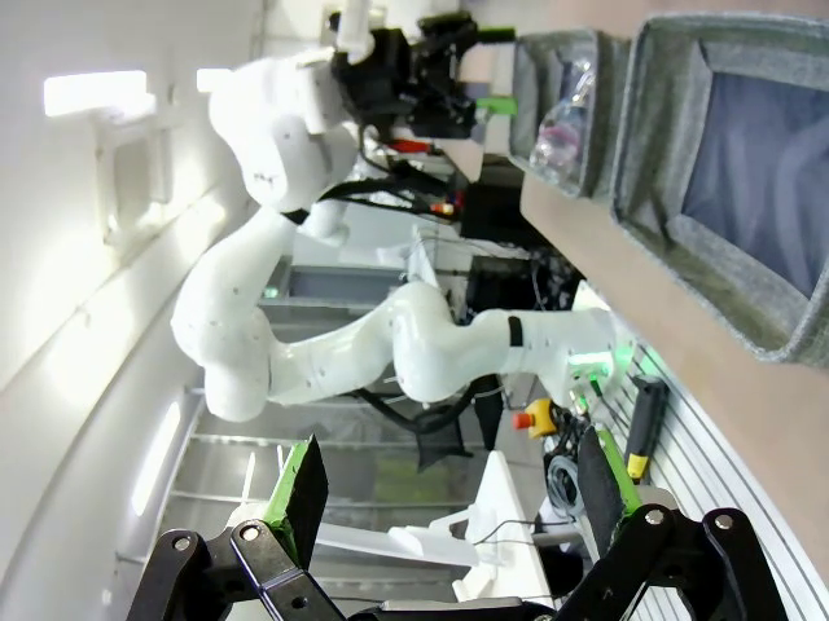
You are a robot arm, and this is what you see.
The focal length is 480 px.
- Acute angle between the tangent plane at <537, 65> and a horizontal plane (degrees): 85 deg
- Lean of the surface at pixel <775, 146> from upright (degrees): 88 deg
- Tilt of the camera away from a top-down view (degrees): 83 deg
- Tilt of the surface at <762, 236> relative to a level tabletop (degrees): 0 deg
